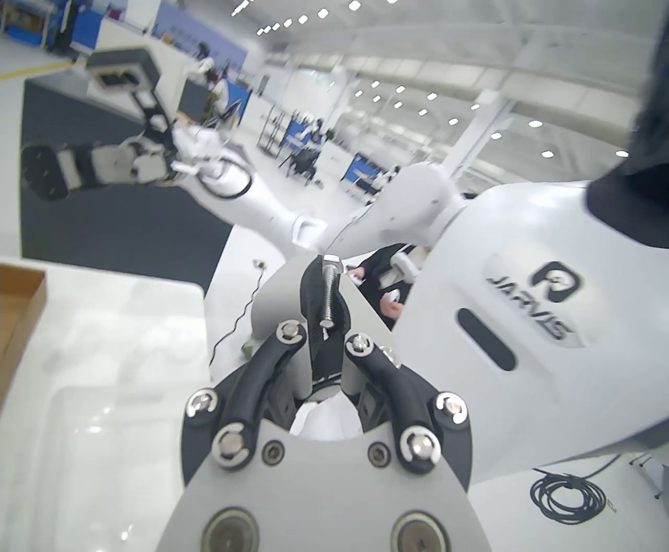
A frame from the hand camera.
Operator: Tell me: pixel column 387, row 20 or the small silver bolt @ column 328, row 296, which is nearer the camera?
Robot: The small silver bolt @ column 328, row 296.
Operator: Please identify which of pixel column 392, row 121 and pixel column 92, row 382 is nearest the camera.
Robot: Pixel column 92, row 382.
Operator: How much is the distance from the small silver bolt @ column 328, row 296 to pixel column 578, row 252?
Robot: 0.7 feet.
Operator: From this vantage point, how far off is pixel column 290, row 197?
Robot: 13.7 feet.
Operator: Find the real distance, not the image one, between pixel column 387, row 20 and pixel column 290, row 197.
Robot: 16.6 feet.
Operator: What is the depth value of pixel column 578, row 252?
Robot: 0.6 feet.
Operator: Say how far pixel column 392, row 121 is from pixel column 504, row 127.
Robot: 9.0 feet.
